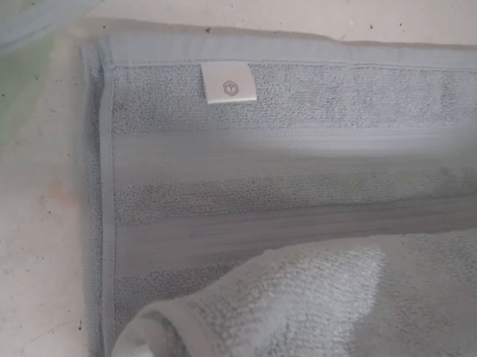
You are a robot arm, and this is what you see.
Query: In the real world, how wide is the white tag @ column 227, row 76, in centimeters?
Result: 3.2cm
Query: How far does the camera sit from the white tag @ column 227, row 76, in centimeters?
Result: About 23.8cm from the camera.
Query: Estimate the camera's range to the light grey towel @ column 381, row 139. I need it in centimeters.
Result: Somewhere near 26.7cm.
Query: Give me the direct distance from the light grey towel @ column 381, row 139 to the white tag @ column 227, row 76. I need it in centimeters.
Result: Approximately 11.8cm.
